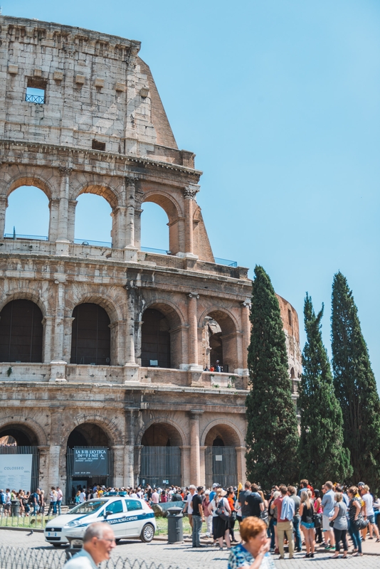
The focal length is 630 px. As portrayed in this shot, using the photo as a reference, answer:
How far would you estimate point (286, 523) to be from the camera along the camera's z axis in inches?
489

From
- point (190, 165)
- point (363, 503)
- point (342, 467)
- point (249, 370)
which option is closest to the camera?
point (363, 503)

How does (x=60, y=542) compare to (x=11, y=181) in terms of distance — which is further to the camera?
(x=11, y=181)

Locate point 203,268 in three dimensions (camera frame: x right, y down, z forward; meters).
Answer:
(0.63, -0.72, 28.39)

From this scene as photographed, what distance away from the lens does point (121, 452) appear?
2420 cm

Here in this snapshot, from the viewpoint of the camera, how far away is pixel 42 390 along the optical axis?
2369 cm

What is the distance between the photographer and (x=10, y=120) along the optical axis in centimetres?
2672

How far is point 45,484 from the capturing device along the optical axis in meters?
23.1

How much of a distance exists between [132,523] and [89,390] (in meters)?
9.40

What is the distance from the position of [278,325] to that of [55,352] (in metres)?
8.65

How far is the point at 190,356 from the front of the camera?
26703 millimetres

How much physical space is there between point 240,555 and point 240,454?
2228 cm

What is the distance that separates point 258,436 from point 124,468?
543 centimetres

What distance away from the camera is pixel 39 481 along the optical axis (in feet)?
75.9

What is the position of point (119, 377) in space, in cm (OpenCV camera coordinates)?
(-283, 371, 2503)

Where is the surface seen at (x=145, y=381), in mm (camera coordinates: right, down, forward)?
(-1803, 3938, 25438)

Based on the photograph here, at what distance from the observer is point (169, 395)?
25516 mm

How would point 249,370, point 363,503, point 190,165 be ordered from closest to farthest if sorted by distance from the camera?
point 363,503 → point 249,370 → point 190,165

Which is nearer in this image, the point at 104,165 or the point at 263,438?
the point at 263,438

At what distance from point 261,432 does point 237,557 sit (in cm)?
1775

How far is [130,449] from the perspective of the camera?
24281 mm

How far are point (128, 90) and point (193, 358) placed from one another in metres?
12.8
